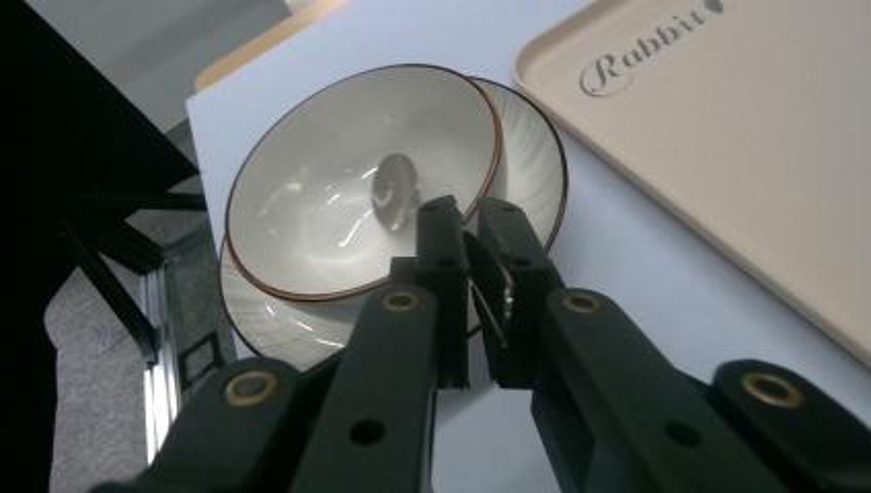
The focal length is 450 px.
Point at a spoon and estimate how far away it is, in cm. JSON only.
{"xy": [395, 183], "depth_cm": 20.9}
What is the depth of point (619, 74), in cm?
25.5
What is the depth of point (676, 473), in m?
0.046
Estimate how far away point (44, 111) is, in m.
0.985
